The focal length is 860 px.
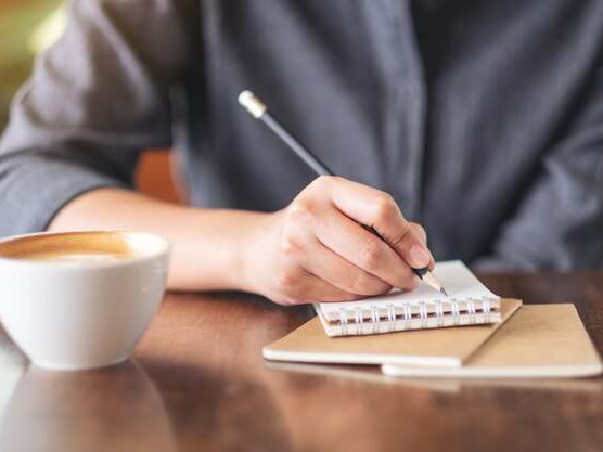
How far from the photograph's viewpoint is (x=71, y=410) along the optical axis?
0.55 metres

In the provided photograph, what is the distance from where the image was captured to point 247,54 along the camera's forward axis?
4.13 ft

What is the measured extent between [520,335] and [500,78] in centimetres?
69

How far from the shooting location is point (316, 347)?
0.65 metres

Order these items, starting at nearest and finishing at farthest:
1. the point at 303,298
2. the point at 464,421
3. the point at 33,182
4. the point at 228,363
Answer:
the point at 464,421
the point at 228,363
the point at 303,298
the point at 33,182

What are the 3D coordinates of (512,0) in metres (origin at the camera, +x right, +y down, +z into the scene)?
(0.31, -0.33, 1.27)

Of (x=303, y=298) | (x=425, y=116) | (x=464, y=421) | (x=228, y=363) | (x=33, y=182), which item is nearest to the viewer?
(x=464, y=421)

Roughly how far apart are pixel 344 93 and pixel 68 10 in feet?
1.33

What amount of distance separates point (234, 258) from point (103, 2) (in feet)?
1.64

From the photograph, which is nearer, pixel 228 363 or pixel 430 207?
pixel 228 363

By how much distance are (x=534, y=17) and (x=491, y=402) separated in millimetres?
858

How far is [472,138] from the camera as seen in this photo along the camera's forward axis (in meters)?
1.28

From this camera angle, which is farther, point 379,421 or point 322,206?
point 322,206

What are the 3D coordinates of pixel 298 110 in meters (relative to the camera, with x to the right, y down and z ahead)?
(0.00, -0.17, 1.26)

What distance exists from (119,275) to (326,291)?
227 millimetres

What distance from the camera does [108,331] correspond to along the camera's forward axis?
610 mm

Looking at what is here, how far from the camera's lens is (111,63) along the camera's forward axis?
1162mm

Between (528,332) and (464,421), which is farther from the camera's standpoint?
(528,332)

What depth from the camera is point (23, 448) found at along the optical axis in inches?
19.4

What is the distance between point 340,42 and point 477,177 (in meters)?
0.29

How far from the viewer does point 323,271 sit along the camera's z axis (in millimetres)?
749

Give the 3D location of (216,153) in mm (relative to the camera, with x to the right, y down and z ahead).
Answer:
(-130, -111, 1309)

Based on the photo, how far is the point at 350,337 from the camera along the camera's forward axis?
673 millimetres
